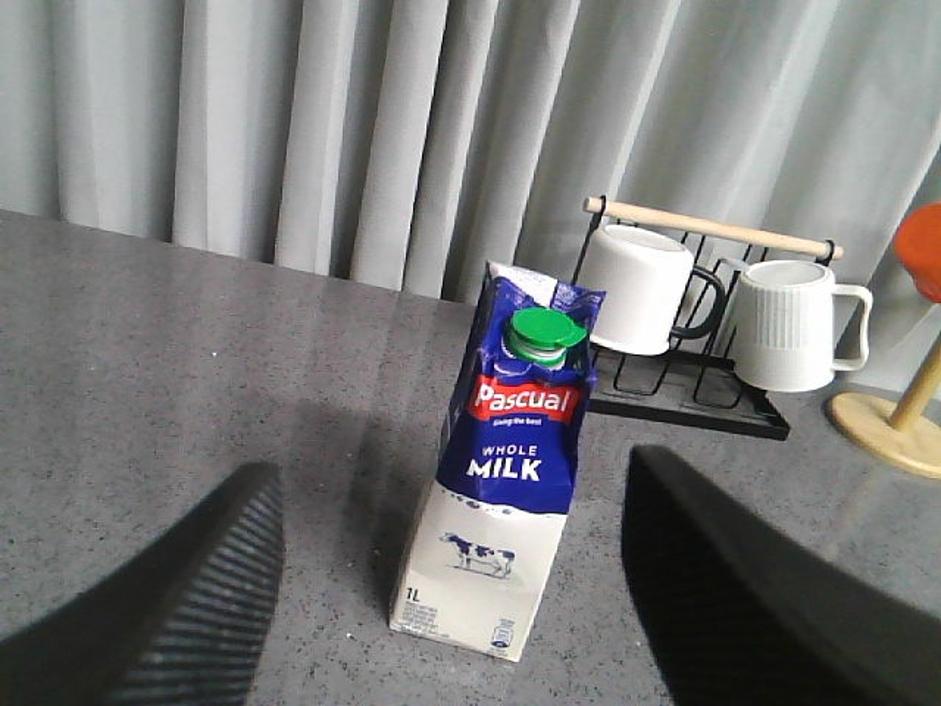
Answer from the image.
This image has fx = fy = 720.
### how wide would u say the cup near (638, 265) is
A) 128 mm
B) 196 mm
A

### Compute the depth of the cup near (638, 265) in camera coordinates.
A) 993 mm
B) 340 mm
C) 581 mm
C

